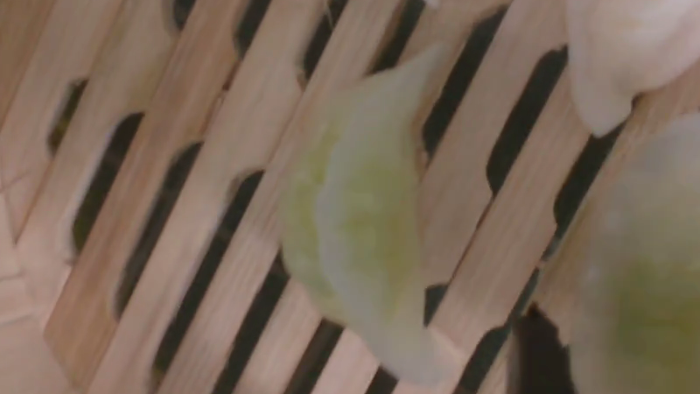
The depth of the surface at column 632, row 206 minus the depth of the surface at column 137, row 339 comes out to -1.3 inches.
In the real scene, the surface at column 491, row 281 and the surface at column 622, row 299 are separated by 0.9 inches, point to point.
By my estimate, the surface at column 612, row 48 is 5.3 inches from the camera.
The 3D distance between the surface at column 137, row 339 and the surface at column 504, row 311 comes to 3.0 inches.
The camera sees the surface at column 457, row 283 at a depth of 5.9 inches.
